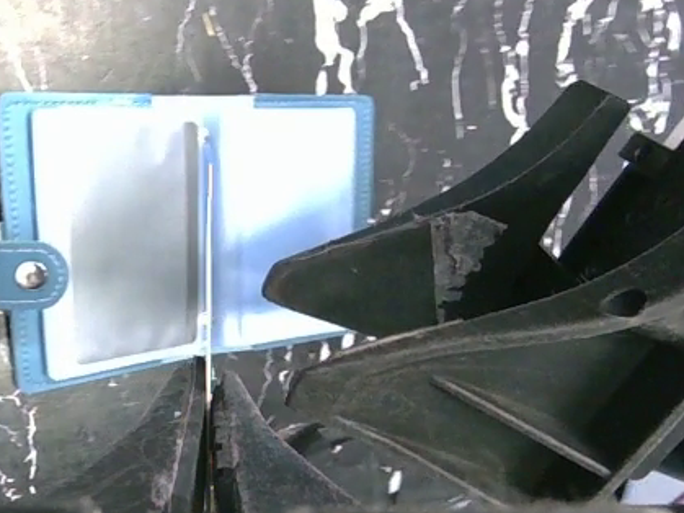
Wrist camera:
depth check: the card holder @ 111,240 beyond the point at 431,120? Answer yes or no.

no

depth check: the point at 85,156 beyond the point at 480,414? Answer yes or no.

yes

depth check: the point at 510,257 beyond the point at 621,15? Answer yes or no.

no

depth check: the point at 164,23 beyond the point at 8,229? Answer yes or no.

yes

